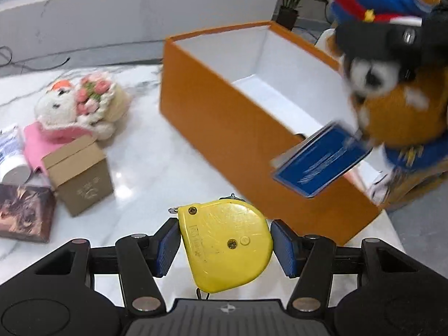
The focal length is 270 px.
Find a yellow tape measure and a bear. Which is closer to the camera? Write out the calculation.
Yellow tape measure: pixel (225, 244), depth ≈ 11.8 cm
Bear: pixel (406, 105), depth ≈ 9.2 cm
Depths: 9.2 < 11.8
Closer to the camera: bear
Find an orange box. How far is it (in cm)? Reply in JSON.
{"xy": [227, 119], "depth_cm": 26.9}
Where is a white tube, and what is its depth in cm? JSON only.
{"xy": [8, 152], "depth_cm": 23.8}
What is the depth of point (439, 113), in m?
0.082
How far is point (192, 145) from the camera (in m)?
0.337
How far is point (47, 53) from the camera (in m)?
1.045
